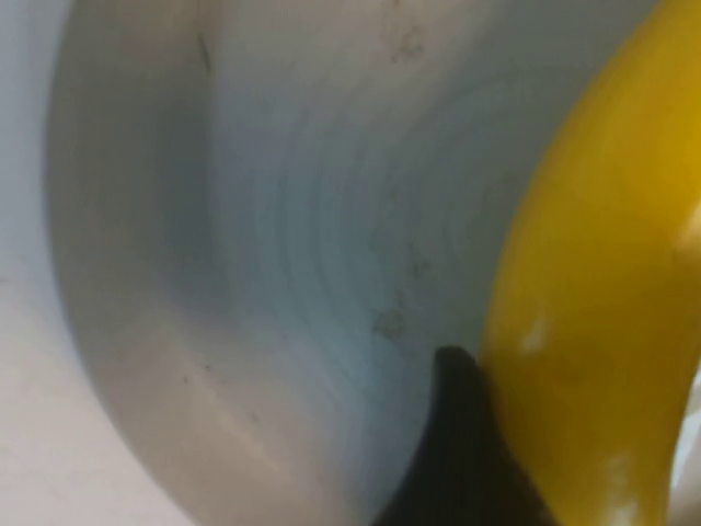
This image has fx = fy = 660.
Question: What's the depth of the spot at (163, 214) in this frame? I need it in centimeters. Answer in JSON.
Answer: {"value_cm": 14.8}

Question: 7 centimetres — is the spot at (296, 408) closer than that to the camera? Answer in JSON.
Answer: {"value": false}

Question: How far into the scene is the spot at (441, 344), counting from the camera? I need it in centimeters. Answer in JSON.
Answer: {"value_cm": 15.3}

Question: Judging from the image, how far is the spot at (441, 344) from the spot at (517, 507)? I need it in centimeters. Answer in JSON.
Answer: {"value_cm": 8.6}

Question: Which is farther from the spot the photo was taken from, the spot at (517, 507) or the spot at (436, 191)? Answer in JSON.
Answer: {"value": "spot at (436, 191)"}

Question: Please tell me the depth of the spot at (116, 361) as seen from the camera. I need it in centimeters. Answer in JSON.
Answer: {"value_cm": 15.5}

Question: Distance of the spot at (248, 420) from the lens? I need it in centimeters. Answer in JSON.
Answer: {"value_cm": 16.2}

